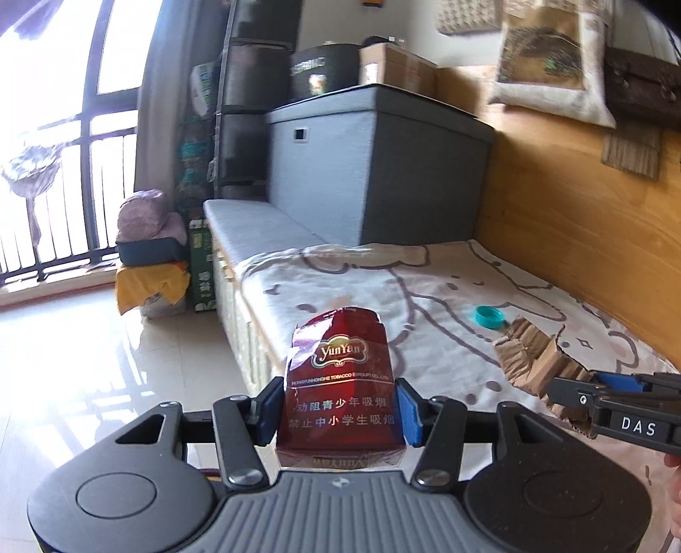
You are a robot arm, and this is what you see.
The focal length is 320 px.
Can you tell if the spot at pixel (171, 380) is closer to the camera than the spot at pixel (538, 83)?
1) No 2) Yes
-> 1)
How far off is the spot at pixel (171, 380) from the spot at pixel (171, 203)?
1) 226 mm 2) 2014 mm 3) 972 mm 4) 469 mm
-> 3)
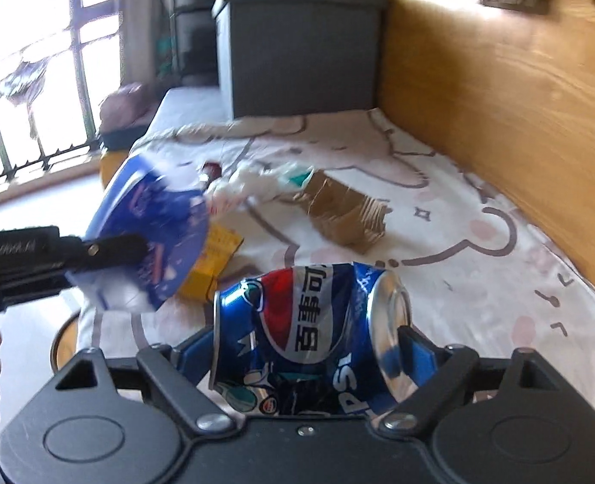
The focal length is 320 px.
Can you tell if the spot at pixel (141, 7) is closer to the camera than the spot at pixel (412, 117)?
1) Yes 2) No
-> 2)
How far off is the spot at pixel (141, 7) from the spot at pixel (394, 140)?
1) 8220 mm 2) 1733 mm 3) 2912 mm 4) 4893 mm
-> 2)
